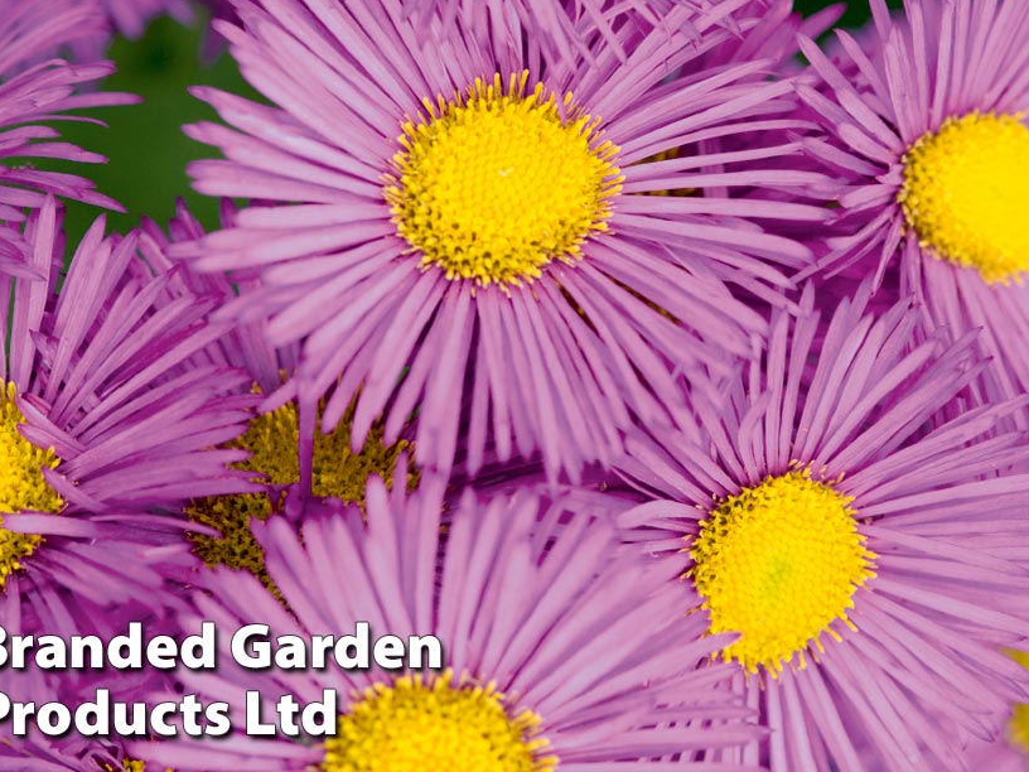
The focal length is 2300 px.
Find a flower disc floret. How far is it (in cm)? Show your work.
Location: (502, 181)
Edge pixels: (391, 208), (616, 153)
Apparent size = √((616 − 391)² + (208 − 153)²) = 232 px
Real size ≈ 1.6 cm
Distance from the camera = focal length × real size / apparent size = 2300 × 1.6 / 232 = 15.9 cm
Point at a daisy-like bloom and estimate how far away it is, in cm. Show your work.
Location: (497, 206)
Edge pixels: (189, 130), (800, 261)
Apparent size = √((800 − 189)² + (261 − 130)²) = 625 px
Real size ≈ 4.2 cm
Distance from the camera = focal length × real size / apparent size = 2300 × 4.2 / 625 = 15.5 cm
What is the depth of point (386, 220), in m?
0.155
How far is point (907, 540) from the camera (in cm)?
15.6
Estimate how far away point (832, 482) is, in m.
0.158
